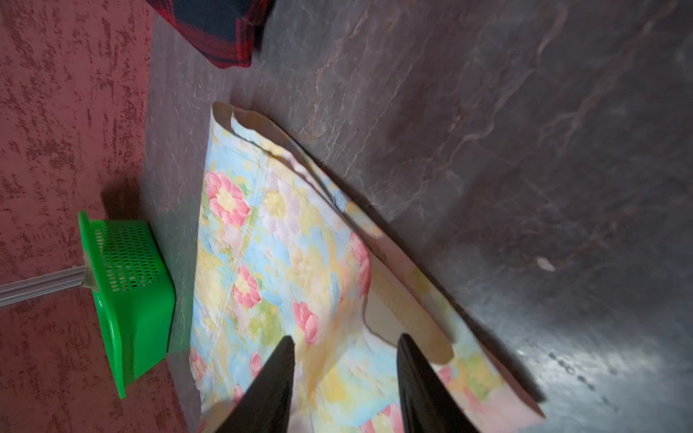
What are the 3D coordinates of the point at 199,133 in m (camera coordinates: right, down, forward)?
(-0.166, -0.083, 0.282)

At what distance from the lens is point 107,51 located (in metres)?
0.341

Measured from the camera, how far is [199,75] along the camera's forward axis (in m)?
0.259

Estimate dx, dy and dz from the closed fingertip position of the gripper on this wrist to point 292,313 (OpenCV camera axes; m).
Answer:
(-0.039, 0.027, 0.103)

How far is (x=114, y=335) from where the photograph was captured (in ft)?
1.222

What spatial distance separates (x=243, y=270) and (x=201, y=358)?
197 mm

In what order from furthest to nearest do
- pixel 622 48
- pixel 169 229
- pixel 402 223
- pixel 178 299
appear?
pixel 178 299
pixel 169 229
pixel 402 223
pixel 622 48

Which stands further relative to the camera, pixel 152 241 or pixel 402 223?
pixel 152 241

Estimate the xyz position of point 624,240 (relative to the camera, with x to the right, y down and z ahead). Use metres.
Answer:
(0.092, 0.009, 0.080)

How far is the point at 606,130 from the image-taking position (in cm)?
7.8

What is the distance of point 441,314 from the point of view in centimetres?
11.8

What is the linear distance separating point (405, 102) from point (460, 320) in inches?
3.98

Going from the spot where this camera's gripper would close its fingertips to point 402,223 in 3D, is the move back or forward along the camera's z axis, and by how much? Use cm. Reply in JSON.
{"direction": "forward", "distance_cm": 3.7}

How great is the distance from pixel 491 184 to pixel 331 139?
9.2cm

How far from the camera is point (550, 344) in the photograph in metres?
0.097

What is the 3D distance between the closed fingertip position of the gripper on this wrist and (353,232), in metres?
0.062

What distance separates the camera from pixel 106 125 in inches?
16.38

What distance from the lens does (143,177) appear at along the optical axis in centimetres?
48.5

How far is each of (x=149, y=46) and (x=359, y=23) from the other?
40.2 cm

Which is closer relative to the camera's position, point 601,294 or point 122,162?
point 601,294

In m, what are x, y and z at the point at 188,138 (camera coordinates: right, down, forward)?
(-0.192, -0.084, 0.304)

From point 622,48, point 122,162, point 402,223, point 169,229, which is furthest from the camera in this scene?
point 122,162

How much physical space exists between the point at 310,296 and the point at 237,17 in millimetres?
176

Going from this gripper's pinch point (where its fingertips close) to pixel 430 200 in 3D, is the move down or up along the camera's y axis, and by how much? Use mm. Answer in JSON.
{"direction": "up", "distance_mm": 55}

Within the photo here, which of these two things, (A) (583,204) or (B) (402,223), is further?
(B) (402,223)

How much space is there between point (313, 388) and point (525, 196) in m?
0.154

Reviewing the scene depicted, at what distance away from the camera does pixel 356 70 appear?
0.441ft
